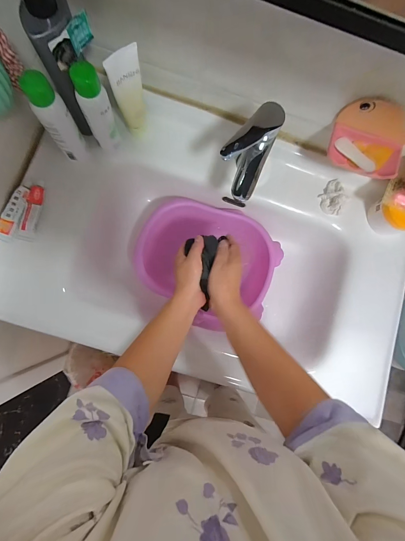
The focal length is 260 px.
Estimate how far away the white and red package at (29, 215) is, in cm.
47.4
